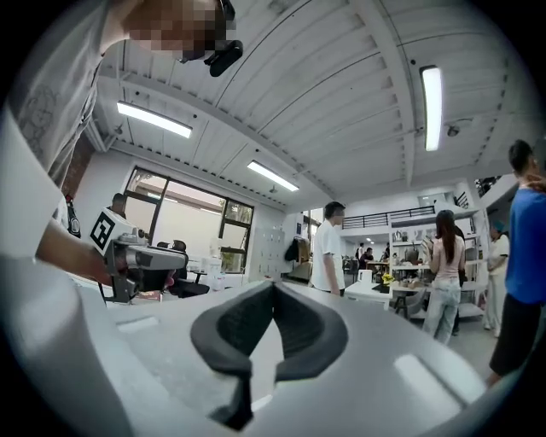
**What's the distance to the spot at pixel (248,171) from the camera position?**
The estimated depth of the spot at pixel (248,171) from the camera is 116.0 in.

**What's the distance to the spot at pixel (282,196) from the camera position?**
The estimated depth of the spot at pixel (282,196) from the camera is 164.6 in.

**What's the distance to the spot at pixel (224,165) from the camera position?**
The estimated depth of the spot at pixel (224,165) from the camera is 107.1 in.

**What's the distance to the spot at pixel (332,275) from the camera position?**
The estimated depth of the spot at pixel (332,275) from the camera is 43.2 in.

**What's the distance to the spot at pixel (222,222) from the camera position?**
The estimated depth of the spot at pixel (222,222) from the camera is 141.4 in.

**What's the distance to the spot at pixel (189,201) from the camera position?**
The estimated depth of the spot at pixel (189,201) from the camera is 120.8 in.

